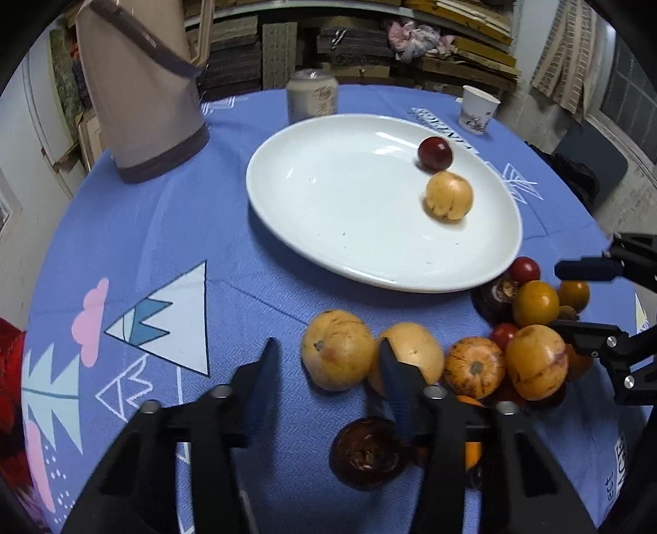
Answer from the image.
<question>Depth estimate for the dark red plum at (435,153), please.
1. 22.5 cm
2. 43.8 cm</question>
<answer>1. 22.5 cm</answer>
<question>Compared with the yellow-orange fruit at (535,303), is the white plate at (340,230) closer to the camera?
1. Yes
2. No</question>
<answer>2. No</answer>
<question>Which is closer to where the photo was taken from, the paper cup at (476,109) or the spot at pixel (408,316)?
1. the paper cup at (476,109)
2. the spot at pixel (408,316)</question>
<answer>2. the spot at pixel (408,316)</answer>
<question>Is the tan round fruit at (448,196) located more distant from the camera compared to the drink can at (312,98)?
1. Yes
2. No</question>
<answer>2. No</answer>
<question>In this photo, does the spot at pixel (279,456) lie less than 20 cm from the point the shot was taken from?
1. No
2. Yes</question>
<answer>2. Yes</answer>
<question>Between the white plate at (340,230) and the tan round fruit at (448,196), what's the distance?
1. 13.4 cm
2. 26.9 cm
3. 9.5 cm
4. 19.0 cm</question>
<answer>3. 9.5 cm</answer>
